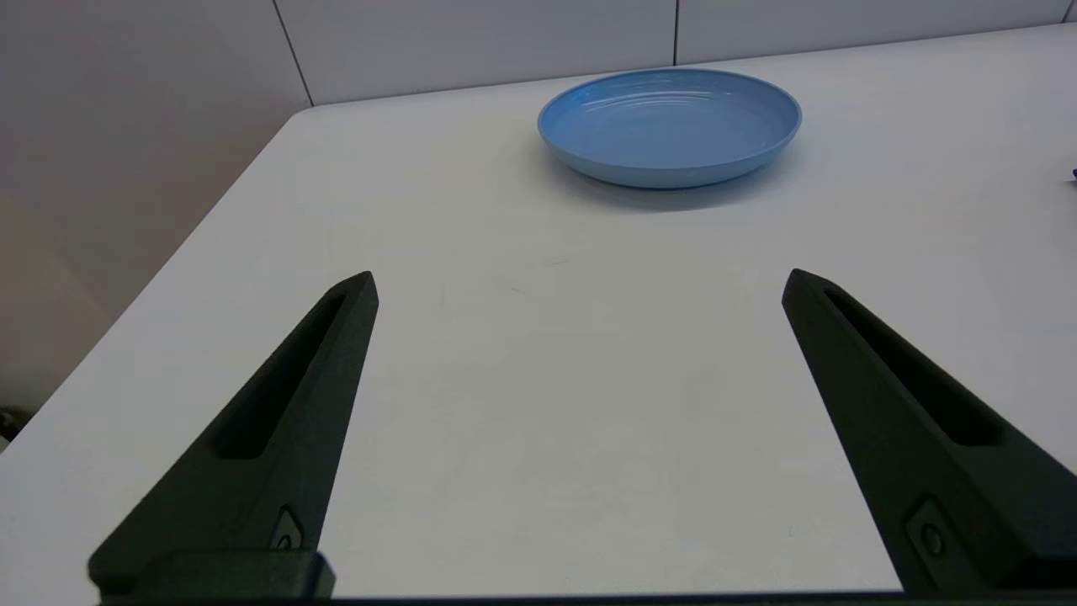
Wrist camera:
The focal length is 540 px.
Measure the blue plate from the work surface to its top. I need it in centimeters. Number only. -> 2.7
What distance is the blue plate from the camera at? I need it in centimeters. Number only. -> 45.3
